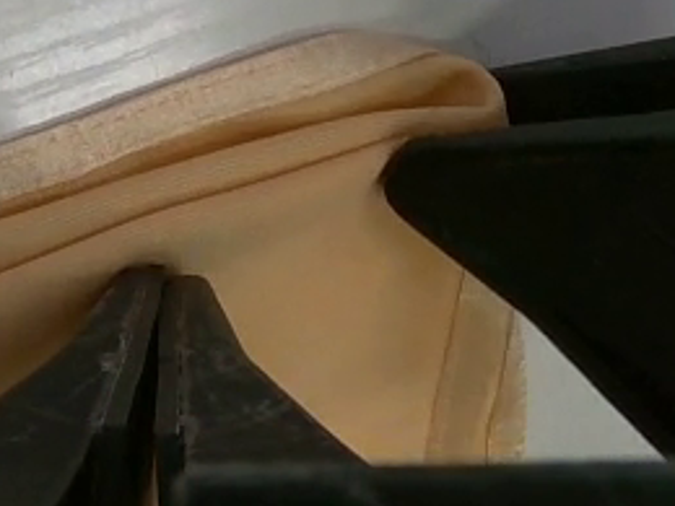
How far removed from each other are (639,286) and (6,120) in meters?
0.089

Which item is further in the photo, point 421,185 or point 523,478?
point 421,185

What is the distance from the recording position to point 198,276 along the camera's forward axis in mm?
139

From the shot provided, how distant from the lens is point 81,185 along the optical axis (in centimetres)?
13.9

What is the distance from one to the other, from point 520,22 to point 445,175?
4.2 centimetres

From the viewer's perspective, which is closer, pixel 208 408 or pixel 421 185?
pixel 208 408

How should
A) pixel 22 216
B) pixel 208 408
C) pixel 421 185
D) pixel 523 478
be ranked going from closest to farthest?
pixel 523 478
pixel 208 408
pixel 22 216
pixel 421 185

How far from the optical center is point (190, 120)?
0.145 meters

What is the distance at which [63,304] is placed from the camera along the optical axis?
0.466 ft

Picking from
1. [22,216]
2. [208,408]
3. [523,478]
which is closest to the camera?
[523,478]

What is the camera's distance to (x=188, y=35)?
143mm

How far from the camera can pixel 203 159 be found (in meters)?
0.146

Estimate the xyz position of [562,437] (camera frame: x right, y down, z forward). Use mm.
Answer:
(50, 41, 241)

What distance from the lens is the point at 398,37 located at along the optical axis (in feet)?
0.540

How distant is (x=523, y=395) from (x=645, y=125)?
83 mm

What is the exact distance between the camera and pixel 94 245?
141 millimetres

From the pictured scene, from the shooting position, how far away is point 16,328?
0.139m

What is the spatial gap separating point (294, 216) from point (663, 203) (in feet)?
0.175

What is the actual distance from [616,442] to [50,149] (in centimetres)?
16.9

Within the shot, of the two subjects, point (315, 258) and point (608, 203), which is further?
point (315, 258)

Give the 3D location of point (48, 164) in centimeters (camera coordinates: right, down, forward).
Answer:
(-4.0, -1.2, 13.6)

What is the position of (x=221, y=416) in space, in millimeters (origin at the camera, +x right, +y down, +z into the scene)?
(-10, 14, 90)
